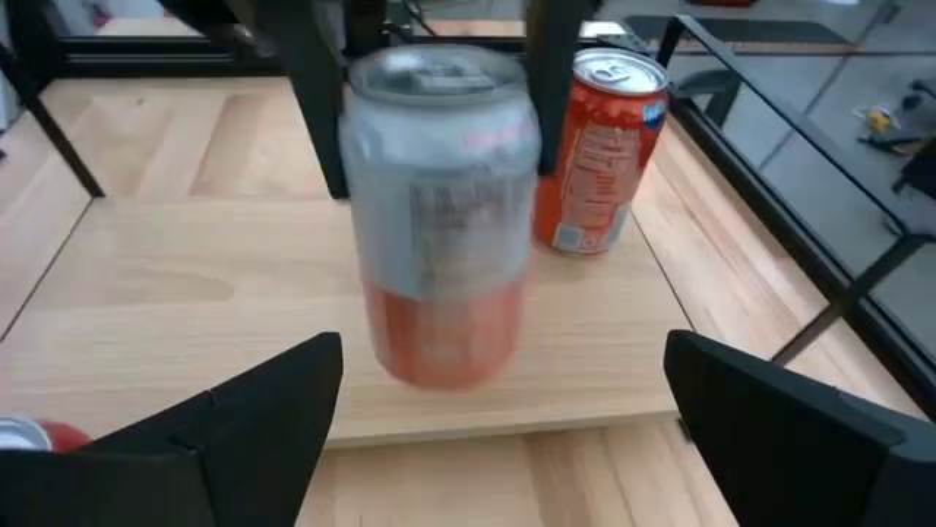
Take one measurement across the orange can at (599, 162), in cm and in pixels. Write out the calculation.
True size ≈ 12.6 cm
Edges: (575, 252), (630, 52)
Size in the image = sqrt((630 - 575)^2 + (252 - 52)^2) = 207 px
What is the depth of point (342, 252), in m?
0.330
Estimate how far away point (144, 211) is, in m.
0.343
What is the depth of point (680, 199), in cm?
46.4
